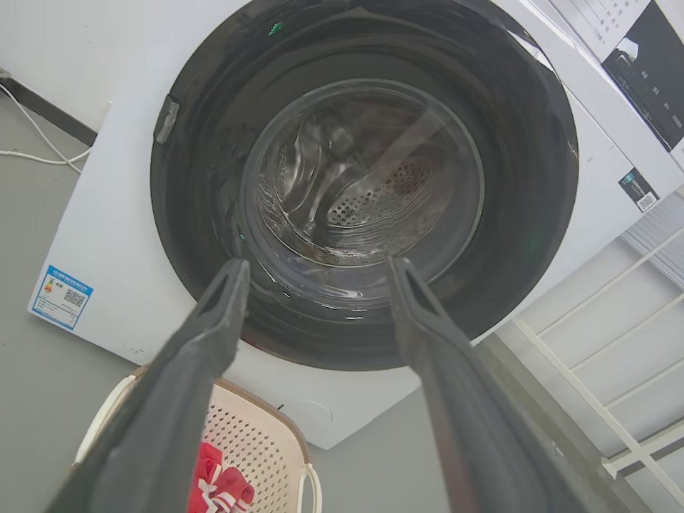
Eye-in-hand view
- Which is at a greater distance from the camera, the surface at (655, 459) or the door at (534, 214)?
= surface at (655, 459)
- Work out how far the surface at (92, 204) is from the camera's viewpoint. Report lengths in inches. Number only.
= 17.1
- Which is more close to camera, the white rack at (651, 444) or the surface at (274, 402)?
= surface at (274, 402)
